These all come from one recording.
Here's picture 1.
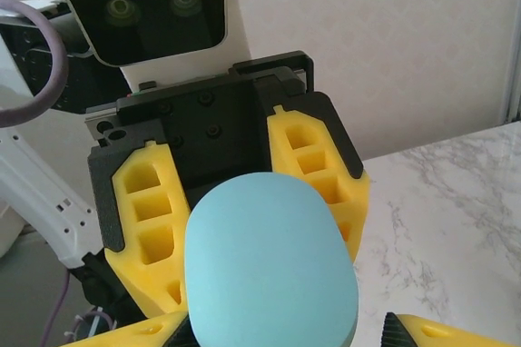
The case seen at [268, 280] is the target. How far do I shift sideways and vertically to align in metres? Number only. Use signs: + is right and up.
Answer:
(-0.01, 0.02)
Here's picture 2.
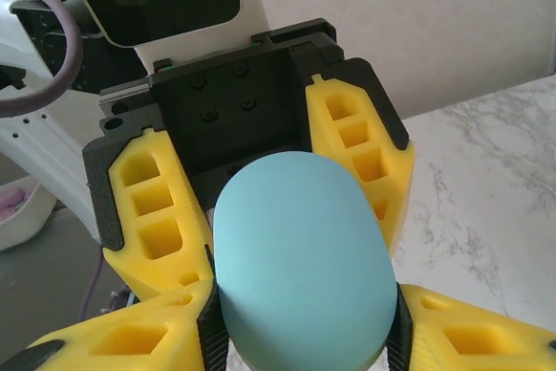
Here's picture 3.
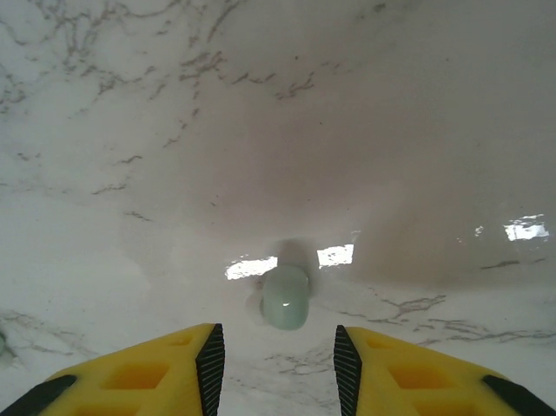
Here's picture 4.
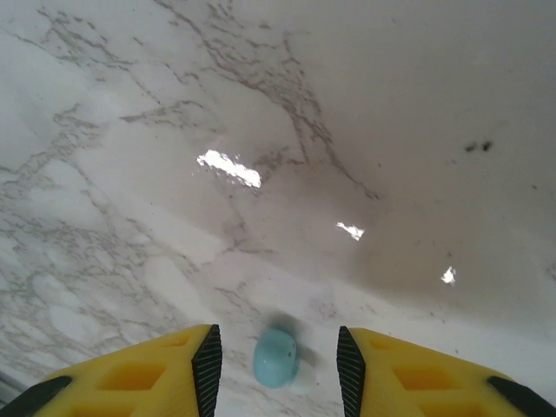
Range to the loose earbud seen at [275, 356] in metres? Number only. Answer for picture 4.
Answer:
0.11
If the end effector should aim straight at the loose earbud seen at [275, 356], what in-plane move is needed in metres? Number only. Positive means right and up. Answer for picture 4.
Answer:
(0.00, -0.02)
